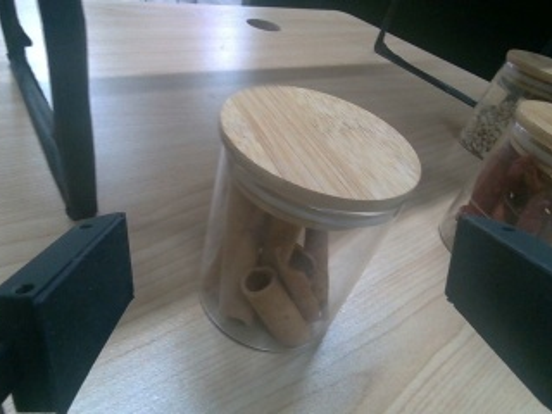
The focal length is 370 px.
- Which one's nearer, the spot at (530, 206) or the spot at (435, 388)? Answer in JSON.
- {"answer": "spot at (435, 388)"}
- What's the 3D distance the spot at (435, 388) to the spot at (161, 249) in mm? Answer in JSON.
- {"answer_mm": 136}
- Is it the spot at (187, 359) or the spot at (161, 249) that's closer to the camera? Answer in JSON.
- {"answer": "spot at (187, 359)"}
